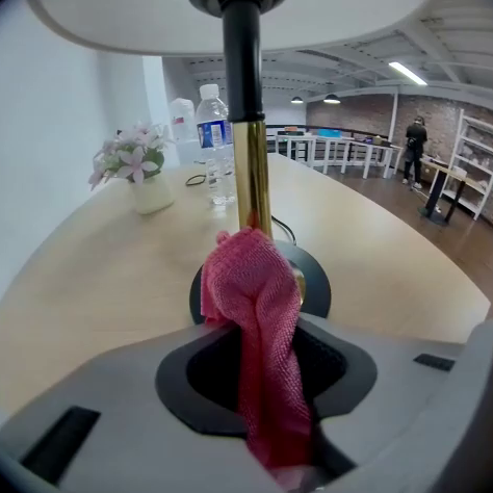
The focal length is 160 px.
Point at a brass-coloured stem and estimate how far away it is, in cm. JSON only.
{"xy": [251, 155], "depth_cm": 8.7}
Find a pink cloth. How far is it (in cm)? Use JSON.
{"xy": [249, 283], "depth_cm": 9.8}
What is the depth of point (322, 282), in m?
0.14
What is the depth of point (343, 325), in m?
0.12
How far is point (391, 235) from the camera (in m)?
0.22
